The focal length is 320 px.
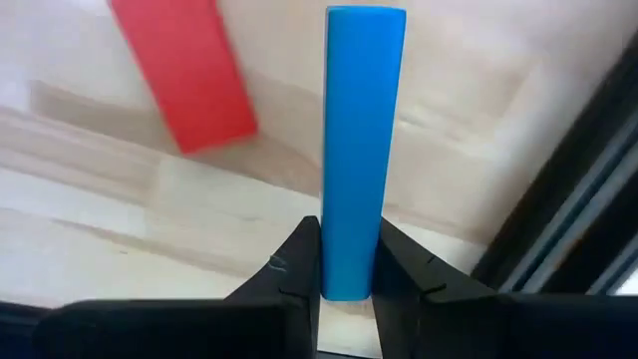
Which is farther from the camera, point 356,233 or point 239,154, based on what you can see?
point 239,154

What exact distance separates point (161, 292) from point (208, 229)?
48 millimetres

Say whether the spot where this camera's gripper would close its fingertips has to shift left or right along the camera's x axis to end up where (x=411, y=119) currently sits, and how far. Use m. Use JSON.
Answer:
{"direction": "right", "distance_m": 0.032}

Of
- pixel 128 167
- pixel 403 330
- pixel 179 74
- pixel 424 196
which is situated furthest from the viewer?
pixel 424 196

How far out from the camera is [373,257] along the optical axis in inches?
3.45

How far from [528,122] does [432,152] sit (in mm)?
49

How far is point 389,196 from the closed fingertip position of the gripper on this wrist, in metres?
0.060

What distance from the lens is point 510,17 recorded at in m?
0.132

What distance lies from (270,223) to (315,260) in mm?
90

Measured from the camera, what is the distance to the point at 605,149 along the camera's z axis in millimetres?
146

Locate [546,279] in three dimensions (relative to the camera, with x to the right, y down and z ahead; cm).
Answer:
(13.0, 5.8, 18.2)

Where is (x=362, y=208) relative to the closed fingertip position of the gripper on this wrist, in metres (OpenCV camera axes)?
(0.001, -0.010, -0.026)

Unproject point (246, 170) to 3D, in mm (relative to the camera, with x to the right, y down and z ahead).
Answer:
(-32, -3, 147)

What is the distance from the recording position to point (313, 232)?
89mm

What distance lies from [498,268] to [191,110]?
17.8cm

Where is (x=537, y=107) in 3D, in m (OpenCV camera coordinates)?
(0.104, -0.033, 0.151)

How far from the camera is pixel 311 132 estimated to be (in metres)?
0.143

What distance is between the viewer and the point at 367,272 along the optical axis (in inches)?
3.53

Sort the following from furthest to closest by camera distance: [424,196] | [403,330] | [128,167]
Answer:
[424,196]
[128,167]
[403,330]

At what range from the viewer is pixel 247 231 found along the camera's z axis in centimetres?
16.1

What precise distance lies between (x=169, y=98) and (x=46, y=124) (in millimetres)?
57

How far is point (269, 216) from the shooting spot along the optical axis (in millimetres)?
159

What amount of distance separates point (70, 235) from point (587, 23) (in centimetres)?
25.0

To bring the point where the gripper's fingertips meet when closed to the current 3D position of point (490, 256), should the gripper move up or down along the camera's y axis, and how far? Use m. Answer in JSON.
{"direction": "down", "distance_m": 0.027}

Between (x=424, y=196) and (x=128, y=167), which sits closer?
(x=128, y=167)

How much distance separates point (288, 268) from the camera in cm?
6.9
